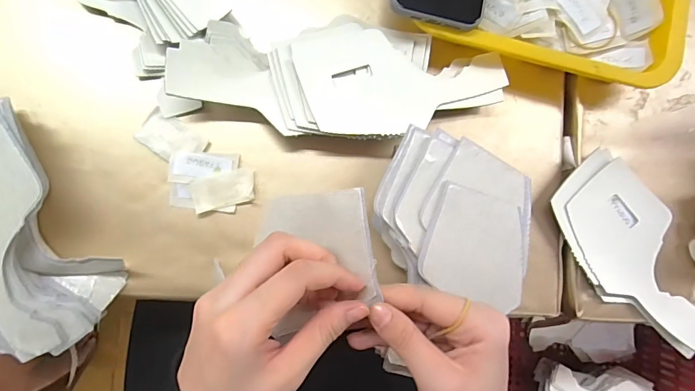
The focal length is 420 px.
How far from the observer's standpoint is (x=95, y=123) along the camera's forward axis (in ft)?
1.14

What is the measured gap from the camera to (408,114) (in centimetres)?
35.3

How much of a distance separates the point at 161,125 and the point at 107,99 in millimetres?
49

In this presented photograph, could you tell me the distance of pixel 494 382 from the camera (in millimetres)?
231

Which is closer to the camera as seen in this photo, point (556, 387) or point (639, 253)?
point (639, 253)

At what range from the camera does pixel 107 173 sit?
0.34m

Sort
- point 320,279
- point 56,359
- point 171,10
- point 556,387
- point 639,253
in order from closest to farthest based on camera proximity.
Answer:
1. point 320,279
2. point 171,10
3. point 639,253
4. point 556,387
5. point 56,359

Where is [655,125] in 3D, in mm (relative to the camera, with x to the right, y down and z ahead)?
(304, -69, 410)

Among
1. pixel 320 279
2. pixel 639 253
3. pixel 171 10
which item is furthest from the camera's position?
pixel 639 253

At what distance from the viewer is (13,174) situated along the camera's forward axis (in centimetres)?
28.8

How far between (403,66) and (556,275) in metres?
0.24

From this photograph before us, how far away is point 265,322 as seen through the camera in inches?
7.89

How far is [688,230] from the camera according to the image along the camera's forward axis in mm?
402

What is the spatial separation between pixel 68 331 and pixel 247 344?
0.21 meters

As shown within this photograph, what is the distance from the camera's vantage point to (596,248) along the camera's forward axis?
38.6 centimetres

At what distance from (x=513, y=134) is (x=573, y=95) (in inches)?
2.94

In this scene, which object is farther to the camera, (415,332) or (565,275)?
(565,275)

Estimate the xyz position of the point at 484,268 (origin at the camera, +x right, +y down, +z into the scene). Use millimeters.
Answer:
(114, 61, 344)

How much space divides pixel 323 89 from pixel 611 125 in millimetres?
281

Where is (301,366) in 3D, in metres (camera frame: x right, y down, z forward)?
(-0.024, 0.090, 0.218)

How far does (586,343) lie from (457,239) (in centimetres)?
56.3

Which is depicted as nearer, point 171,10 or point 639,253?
point 171,10

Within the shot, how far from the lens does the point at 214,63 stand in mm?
337
